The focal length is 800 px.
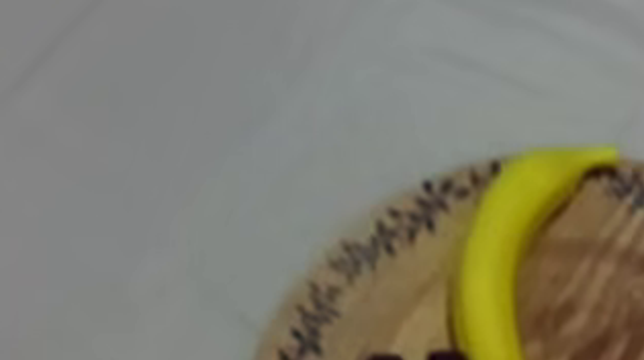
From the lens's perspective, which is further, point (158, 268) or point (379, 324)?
point (158, 268)

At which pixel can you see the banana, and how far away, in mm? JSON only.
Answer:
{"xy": [503, 285], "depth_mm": 391}

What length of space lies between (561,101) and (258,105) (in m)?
0.196

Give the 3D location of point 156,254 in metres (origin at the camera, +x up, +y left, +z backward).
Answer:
(-0.046, 0.104, -0.488)

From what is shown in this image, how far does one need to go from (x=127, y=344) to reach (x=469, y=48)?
285mm

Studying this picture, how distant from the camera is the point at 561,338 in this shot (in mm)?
396

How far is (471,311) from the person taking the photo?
0.386 m

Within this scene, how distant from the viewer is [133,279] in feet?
1.586

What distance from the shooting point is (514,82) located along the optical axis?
484mm

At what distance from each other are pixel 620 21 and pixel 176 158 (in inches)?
12.01

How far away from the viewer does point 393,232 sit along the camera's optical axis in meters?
0.448

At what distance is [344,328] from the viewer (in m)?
0.426

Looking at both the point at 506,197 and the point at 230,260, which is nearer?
the point at 506,197

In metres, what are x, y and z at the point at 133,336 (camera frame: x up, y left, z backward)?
(-0.093, 0.115, -0.464)

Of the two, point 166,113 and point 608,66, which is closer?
point 608,66

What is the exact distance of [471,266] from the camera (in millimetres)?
395

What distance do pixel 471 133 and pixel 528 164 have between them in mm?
64

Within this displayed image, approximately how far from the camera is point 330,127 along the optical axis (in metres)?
0.503
